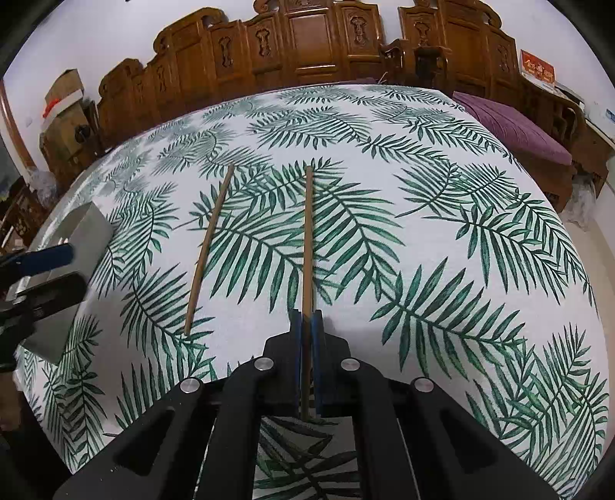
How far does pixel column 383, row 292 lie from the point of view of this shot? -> 14.1cm
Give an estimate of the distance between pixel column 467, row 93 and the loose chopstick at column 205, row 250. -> 138.2cm
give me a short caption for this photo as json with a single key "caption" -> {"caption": "a gripper over a table with a leafy green and white cloth"}
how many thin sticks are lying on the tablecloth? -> there are two thin sticks on the tablecloth.
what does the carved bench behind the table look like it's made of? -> it looks like it's made of brown wood.
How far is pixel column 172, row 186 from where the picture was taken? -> 27.5cm
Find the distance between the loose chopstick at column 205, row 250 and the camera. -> 18.7cm
